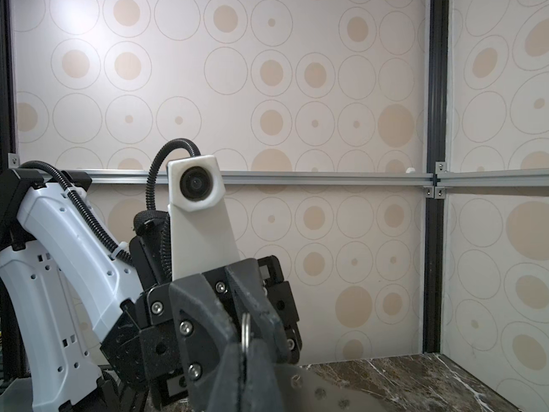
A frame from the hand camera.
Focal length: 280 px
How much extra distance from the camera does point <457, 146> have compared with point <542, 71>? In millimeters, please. Approximately 181 millimetres.
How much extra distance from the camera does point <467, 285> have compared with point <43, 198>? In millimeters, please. Approximately 458 millimetres.
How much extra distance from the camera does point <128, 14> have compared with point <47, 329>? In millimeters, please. Approximately 296 millimetres.
